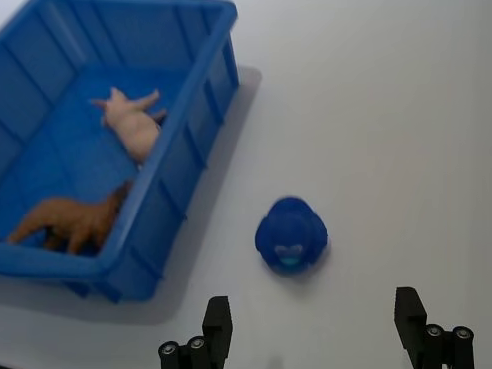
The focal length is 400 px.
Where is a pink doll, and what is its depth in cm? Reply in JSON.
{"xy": [134, 125], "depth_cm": 29.6}
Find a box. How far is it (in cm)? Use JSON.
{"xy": [134, 2], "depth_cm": 32.0}
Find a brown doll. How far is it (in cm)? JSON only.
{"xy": [74, 219], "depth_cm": 25.1}
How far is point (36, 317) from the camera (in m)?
0.25
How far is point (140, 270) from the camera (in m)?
0.23
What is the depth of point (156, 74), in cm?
37.0
